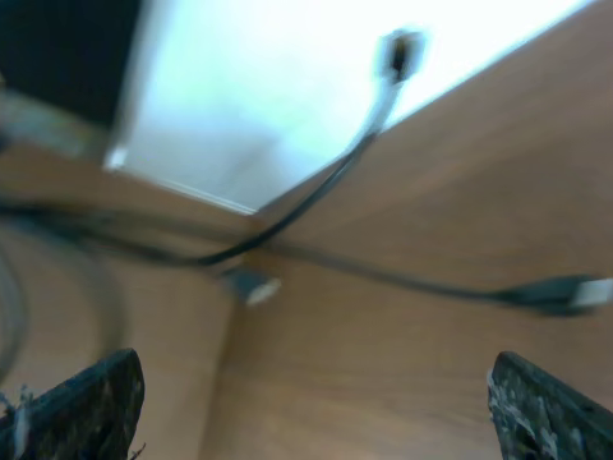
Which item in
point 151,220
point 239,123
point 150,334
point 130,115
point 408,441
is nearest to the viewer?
point 408,441

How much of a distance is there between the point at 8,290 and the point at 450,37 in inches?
37.27

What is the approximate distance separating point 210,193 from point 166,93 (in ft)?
1.34

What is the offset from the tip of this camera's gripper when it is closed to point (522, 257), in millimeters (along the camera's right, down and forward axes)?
(204, -8, 293)

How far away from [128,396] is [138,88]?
2.396 feet

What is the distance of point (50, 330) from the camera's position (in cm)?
88.8

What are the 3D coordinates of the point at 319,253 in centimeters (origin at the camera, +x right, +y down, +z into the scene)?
(2.5, 4.3, 75.0)

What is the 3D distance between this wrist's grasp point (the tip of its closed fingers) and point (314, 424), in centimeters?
56.5

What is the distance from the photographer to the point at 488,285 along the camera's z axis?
1.355ft

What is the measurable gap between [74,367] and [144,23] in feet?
2.33

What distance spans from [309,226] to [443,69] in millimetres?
389

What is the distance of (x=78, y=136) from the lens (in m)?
1.02

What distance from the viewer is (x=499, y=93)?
47.7cm

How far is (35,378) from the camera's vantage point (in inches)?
33.71

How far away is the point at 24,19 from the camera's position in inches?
30.19

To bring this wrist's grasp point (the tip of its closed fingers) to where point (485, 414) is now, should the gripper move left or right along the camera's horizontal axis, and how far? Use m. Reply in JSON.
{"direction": "right", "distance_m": 0.162}

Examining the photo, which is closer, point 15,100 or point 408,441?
point 408,441

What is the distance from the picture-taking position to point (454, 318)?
0.44 meters

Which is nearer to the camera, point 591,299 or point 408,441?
point 591,299

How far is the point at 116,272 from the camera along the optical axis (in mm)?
975

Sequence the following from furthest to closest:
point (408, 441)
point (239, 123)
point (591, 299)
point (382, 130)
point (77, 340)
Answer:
point (77, 340)
point (239, 123)
point (382, 130)
point (408, 441)
point (591, 299)

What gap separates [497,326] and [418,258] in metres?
0.14

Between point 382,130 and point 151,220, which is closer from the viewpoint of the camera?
point 382,130

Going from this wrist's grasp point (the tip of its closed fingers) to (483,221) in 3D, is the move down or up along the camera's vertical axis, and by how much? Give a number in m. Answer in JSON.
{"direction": "up", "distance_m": 0.043}

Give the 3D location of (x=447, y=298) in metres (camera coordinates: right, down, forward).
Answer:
(0.157, 0.076, 0.455)

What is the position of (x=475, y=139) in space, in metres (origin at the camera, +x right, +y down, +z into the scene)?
(0.203, -0.108, 0.489)

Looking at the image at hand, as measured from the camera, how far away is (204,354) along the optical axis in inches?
40.39
